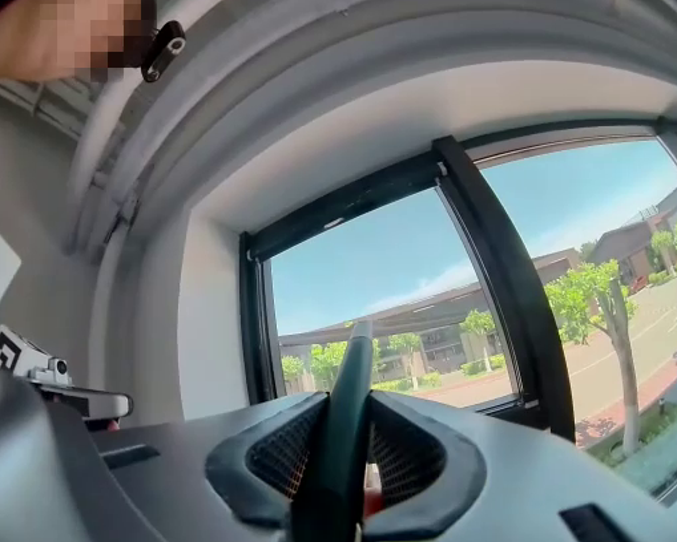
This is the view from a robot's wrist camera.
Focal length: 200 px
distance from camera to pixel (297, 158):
634 mm
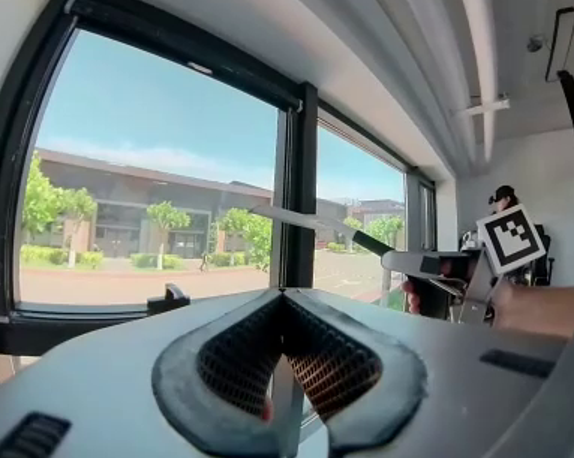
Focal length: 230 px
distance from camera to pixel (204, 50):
521 mm
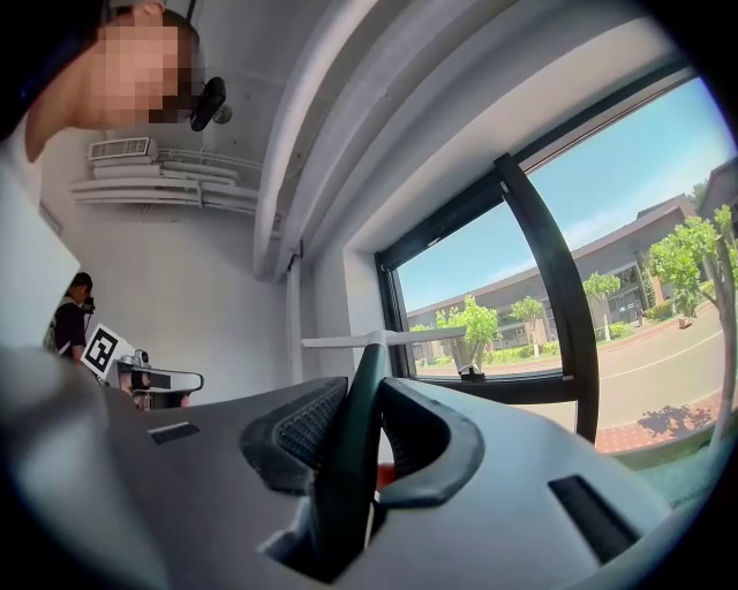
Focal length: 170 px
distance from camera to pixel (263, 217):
960 mm
